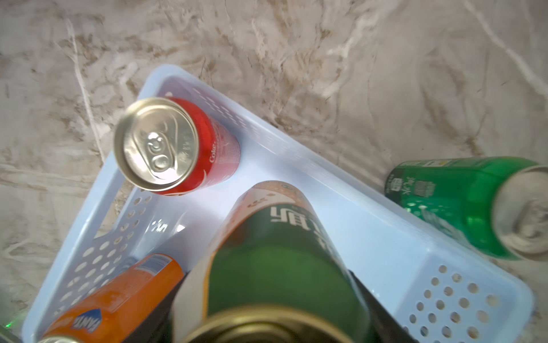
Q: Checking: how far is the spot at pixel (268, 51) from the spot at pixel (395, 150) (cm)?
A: 18.7
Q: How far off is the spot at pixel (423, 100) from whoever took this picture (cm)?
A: 22.5
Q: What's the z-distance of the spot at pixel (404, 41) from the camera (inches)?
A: 8.8
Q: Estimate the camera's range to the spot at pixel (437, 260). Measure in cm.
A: 21.3
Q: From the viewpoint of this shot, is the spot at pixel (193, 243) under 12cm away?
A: No.
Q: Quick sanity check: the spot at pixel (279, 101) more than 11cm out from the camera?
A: Yes.
